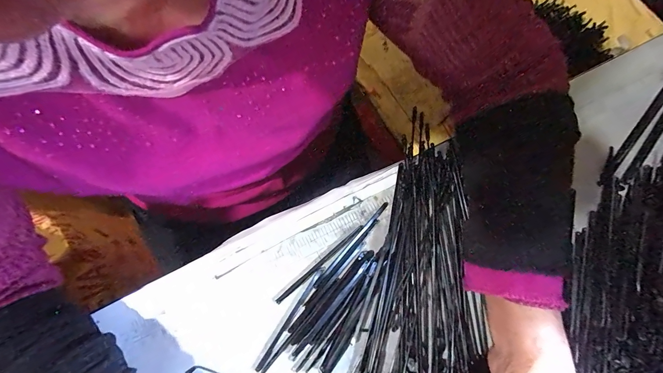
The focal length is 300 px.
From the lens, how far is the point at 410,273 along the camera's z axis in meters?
0.264

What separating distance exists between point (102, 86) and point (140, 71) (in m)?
0.023

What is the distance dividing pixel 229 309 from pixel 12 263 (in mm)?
161

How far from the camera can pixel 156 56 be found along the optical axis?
0.180 m

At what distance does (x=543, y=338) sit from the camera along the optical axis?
181mm

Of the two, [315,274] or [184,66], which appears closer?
[184,66]

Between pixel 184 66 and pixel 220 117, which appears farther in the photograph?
pixel 220 117

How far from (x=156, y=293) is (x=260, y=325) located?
0.096m

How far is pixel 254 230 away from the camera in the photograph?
0.275 m

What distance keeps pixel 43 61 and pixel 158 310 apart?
203mm

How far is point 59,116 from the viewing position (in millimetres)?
186

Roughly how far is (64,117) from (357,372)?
0.284 meters

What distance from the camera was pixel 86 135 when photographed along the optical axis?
0.661 ft

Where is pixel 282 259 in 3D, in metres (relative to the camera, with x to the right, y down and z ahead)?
(-0.045, 0.066, 0.271)

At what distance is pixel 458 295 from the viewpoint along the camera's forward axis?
255mm

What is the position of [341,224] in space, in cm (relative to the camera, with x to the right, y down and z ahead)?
(1.0, 3.5, 27.7)

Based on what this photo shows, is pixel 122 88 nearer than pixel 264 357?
Yes

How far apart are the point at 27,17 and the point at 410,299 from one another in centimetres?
30.7

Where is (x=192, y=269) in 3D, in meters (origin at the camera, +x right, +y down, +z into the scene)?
(-0.124, 0.074, 0.268)

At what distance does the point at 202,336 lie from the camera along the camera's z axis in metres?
0.260

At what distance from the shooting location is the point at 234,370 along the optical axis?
0.254 m
